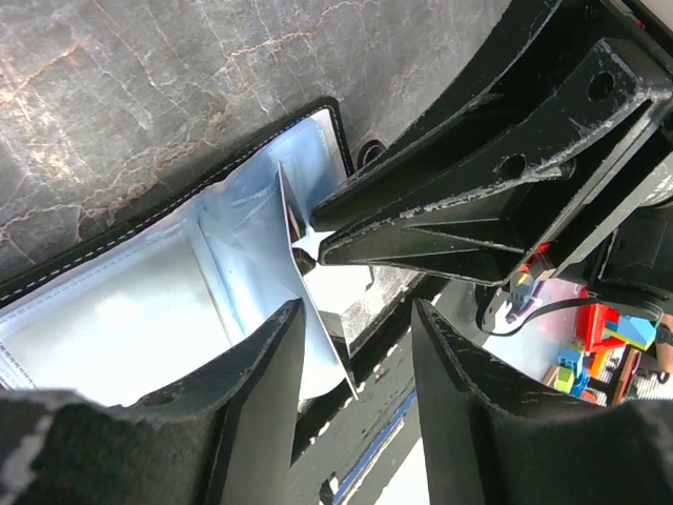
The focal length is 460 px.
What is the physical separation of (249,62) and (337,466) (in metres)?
0.230

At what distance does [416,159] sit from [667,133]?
80 mm

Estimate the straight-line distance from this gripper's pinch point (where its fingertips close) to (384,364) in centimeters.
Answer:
15.1

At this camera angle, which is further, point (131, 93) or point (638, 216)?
point (638, 216)

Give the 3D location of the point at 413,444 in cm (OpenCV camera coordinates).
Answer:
(6.0, 14.9, 34.9)

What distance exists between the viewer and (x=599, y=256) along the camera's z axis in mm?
360

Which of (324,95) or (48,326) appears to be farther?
(324,95)

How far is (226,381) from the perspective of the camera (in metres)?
0.084

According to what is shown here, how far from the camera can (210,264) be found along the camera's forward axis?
16.4 cm

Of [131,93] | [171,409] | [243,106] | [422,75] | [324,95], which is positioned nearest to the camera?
[171,409]

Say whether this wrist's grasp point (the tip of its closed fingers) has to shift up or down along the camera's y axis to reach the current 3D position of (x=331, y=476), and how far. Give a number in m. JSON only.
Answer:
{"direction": "down", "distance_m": 0.116}

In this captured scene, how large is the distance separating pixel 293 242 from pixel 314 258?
0.016 m

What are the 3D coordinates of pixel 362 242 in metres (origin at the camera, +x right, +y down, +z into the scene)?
(0.010, -0.004, 0.171)

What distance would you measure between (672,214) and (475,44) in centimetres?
20.3

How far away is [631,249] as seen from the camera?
33.6cm

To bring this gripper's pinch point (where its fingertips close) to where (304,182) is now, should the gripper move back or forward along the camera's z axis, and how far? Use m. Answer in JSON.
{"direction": "forward", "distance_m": 0.036}

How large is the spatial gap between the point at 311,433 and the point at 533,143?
0.621 feet

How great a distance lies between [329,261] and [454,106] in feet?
0.241

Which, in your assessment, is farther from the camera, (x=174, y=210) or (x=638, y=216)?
(x=638, y=216)

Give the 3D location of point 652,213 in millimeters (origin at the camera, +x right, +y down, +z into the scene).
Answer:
(242, -30, 333)

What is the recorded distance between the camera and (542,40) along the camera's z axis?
5.64 inches

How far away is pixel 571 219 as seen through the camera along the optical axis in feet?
0.548

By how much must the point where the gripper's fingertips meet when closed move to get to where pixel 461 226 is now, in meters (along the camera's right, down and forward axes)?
(0.041, -0.029, 0.023)

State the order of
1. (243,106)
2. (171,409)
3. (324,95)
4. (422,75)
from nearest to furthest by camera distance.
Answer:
1. (171,409)
2. (243,106)
3. (324,95)
4. (422,75)

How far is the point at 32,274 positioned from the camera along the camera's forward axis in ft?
0.410

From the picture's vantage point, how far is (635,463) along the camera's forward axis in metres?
0.032

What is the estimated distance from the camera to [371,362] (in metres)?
0.279
